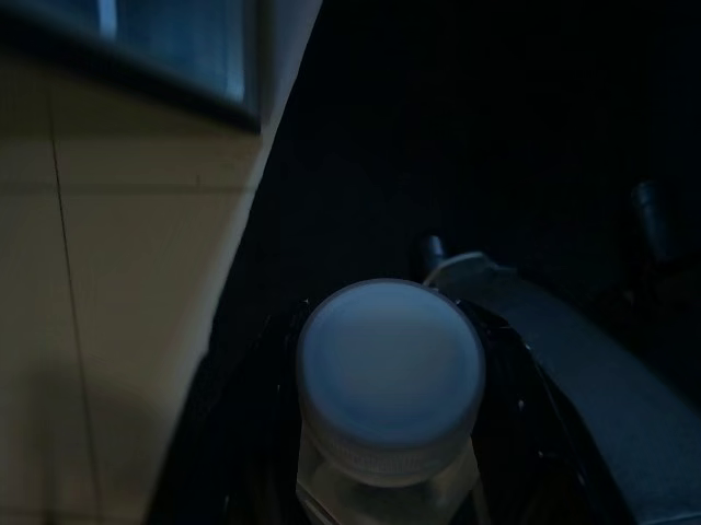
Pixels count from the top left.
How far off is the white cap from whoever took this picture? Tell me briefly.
7.6 centimeters.

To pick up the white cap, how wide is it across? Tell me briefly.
About 3.2 centimeters across.

